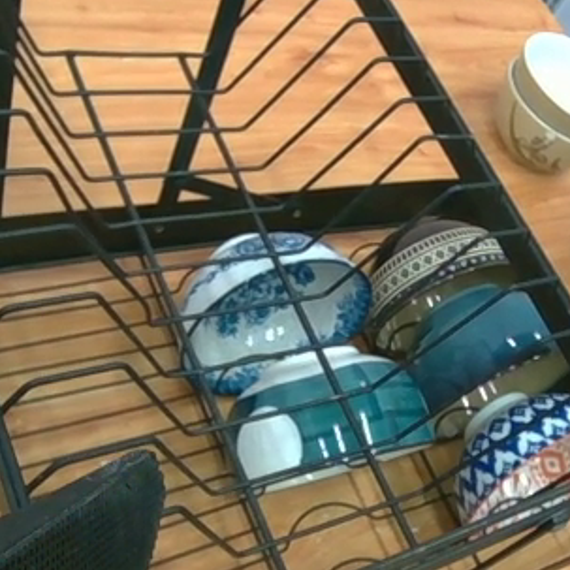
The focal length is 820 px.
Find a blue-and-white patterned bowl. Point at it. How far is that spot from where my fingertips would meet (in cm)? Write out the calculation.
Where the fingertips would meet: at (397, 472), depth ~ 14.9 cm
Blue-and-white patterned bowl: at (251, 326), depth ~ 48.3 cm
Forward = object depth - fingertip depth = 48.3 - 14.9 = 33.4 cm
Right of the fingertips ~ -8.9 cm
Down from the fingertips ~ -4.5 cm
Distance = sqrt(forward**2 + right**2 + down**2) = sqrt(33.4**2 + (-8.9)**2 + (-4.5)**2) = 34.9 cm
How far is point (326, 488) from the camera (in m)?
0.51
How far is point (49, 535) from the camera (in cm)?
10.4
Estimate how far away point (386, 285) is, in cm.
50.9
